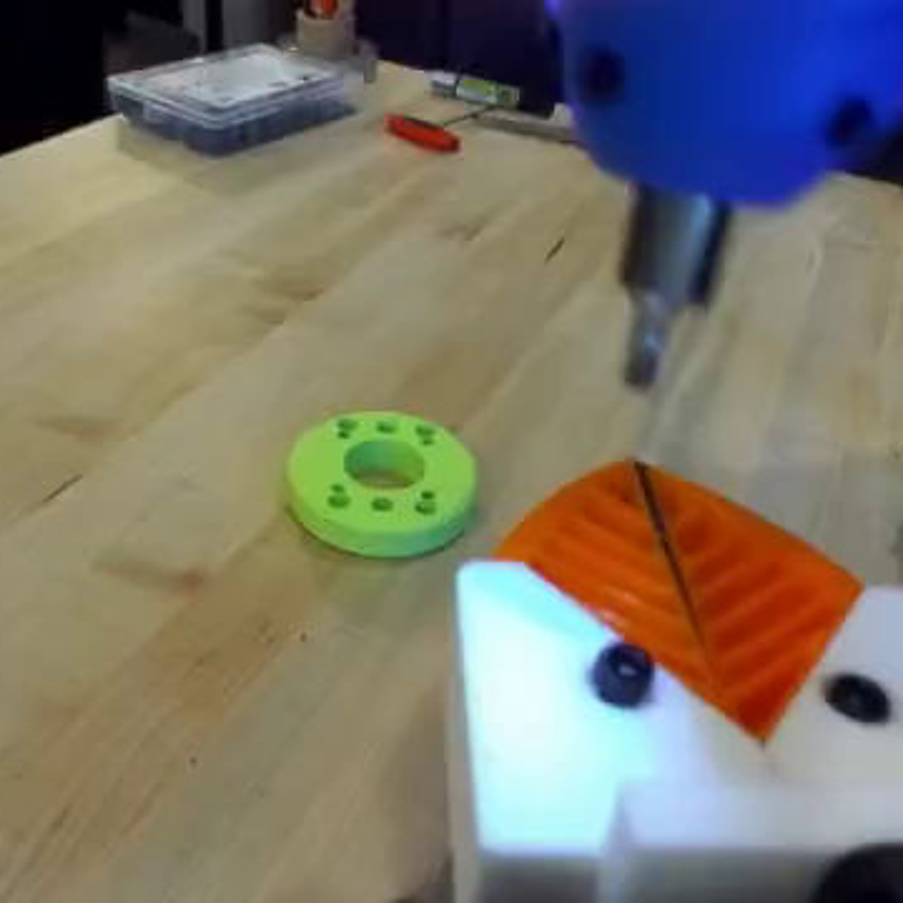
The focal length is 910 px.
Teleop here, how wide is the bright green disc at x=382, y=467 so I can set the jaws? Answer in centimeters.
8.4 cm
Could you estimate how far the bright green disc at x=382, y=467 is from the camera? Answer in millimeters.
440 mm
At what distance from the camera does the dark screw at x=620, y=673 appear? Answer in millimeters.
110 mm
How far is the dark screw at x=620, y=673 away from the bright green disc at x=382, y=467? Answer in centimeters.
33.4 cm
